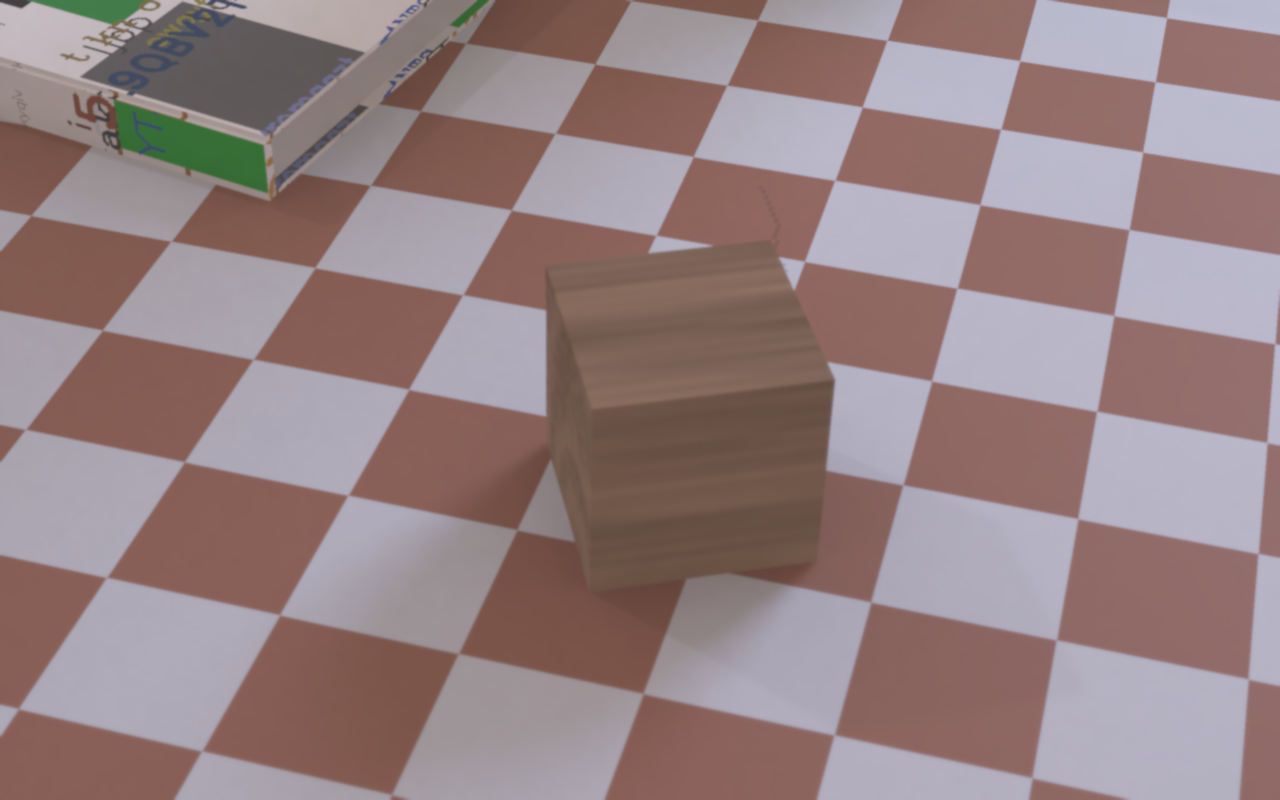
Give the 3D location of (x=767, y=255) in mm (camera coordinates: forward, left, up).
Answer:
(297, -17, 20)

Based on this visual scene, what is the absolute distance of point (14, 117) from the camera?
37.6cm

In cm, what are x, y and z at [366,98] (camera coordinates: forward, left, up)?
(38.4, 4.8, 5.2)

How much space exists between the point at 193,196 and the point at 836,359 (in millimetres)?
110

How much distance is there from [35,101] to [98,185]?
2.2 cm

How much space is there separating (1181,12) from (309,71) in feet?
0.543

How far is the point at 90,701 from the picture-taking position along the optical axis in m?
0.274

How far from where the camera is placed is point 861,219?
360mm

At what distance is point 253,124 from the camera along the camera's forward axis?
1.168 feet

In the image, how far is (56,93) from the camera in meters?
0.368

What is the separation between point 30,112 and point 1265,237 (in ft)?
0.679

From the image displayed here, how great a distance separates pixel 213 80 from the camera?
366mm

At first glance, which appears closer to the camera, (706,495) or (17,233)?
(706,495)

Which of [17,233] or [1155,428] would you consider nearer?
[1155,428]

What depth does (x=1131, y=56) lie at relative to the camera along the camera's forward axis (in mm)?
403

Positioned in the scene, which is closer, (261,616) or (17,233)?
(261,616)

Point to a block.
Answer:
(685, 413)

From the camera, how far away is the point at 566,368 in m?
0.287
